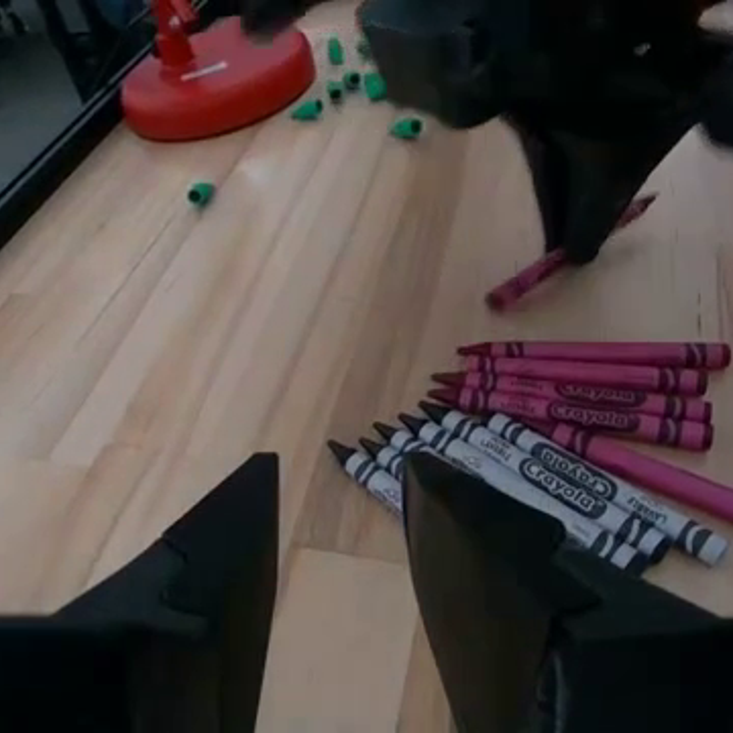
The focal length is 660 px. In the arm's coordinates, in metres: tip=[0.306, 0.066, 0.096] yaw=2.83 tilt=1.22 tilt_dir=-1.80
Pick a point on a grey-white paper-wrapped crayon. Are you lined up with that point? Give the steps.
Grey-white paper-wrapped crayon: at (699, 540)
Where the gripper would land if lowered vertically: (415, 724)
Offset right in the picture ≈ 0.086 m
Offset up in the picture ≈ 0.039 m
Picture right, in the arm's axes = (cos(yaw), sin(yaw)) = (cos(2.83), sin(2.83)) = (-0.952, 0.307)
Picture up, in the arm's axes = (-sin(yaw), cos(yaw)) = (-0.307, -0.952)
Move = offset right × picture right + offset up × picture up = 0.086 × (-0.952, 0.307) + 0.039 × (-0.307, -0.952) = (-0.094, -0.011) m
Target = tip + move = (0.306, 0.066) + (-0.094, -0.011) = (0.212, 0.055) m
Distance to move = √((-0.094)² + (-0.011)²) = 0.095 m
Lined up (within 0.02 m)? 0.095 ≥ 0.02, so no
